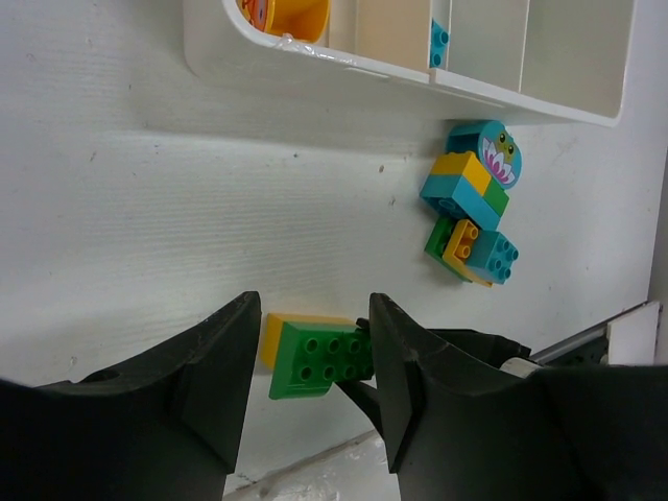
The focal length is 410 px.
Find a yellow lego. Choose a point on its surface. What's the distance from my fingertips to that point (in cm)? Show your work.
Where the fingertips would meet: at (320, 301), depth ~ 14.9 cm
Yellow lego: at (453, 164), depth ~ 30.7 cm
Ahead = object depth - fingertip depth = 30.7 - 14.9 = 15.8 cm
Right of the fingertips ~ 9.4 cm
Down from the fingertips ~ -8.6 cm
Total distance = sqrt(ahead**2 + right**2 + down**2) = sqrt(15.8**2 + 9.4**2 + (-8.6)**2) = 20.3 cm
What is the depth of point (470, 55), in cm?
28.7
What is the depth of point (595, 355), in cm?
54.0
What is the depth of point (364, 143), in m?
0.280
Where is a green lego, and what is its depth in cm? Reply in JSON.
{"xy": [318, 355], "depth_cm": 23.5}
